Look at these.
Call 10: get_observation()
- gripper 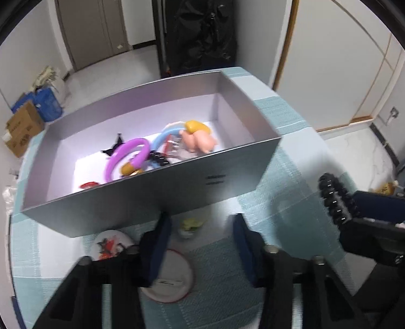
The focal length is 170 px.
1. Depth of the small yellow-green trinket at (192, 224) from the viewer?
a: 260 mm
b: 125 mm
b
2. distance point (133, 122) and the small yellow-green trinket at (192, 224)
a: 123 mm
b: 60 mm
a
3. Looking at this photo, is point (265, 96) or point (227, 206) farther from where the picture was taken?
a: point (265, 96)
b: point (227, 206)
a
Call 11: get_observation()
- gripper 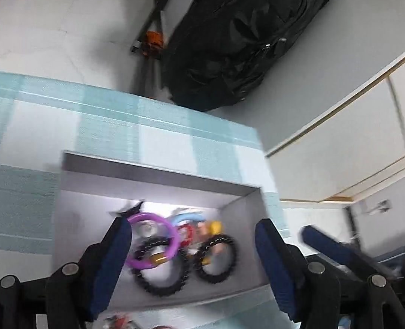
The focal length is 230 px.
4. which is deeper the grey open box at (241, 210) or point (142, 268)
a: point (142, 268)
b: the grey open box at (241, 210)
b
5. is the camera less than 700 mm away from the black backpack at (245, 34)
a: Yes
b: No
a
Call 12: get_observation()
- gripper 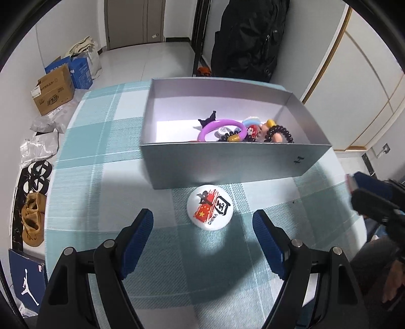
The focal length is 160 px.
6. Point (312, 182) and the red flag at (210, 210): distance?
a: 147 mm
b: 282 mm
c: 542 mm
a
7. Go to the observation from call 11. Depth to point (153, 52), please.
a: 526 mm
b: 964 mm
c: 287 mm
b
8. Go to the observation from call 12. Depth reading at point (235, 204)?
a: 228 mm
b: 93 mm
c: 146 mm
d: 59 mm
c
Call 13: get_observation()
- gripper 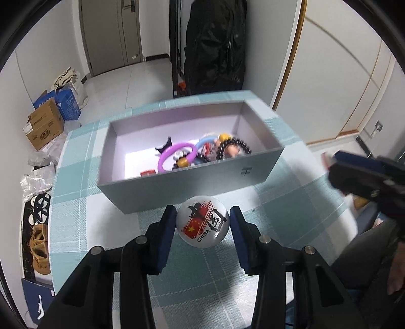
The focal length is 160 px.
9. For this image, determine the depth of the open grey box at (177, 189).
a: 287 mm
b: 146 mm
b
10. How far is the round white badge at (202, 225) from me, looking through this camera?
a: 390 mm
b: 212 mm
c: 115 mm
c
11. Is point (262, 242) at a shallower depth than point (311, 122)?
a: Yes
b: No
a
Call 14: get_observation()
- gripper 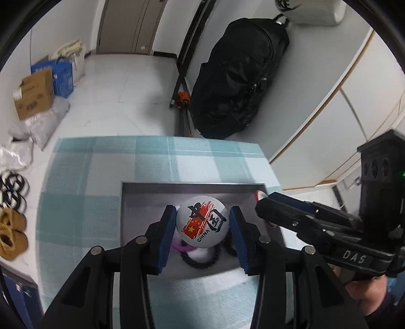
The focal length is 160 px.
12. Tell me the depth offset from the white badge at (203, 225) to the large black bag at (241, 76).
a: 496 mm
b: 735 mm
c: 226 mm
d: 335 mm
c
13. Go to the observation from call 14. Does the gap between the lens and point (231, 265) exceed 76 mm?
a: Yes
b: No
a
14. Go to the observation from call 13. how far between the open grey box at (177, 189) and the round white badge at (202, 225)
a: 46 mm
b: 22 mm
a
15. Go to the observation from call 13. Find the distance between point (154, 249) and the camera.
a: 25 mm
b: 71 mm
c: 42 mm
b
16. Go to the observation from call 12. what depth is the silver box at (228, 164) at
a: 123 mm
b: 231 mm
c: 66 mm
a
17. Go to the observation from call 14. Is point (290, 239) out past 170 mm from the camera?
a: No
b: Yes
b
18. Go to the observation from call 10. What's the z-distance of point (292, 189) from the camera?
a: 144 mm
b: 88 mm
a
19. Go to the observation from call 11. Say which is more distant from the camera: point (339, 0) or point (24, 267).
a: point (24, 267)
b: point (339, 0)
b
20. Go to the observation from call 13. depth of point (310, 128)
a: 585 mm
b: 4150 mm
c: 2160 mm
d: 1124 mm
a
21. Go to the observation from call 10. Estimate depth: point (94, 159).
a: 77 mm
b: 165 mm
b
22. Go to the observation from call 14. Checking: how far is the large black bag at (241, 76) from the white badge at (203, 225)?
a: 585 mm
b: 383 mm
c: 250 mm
b
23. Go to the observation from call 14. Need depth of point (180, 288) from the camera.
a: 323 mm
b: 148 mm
b
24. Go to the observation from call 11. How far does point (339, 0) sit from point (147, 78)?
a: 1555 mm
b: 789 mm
b
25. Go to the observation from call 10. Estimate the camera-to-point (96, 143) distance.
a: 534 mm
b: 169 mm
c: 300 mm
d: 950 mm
b
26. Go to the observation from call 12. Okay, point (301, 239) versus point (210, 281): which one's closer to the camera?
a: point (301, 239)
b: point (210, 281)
b
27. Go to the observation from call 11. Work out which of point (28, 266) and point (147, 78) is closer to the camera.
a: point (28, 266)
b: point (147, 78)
a
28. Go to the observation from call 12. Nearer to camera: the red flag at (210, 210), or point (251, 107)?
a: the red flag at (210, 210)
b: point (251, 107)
a
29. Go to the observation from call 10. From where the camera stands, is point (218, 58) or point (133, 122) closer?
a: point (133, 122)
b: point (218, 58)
a
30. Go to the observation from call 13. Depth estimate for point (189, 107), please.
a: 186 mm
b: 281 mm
a
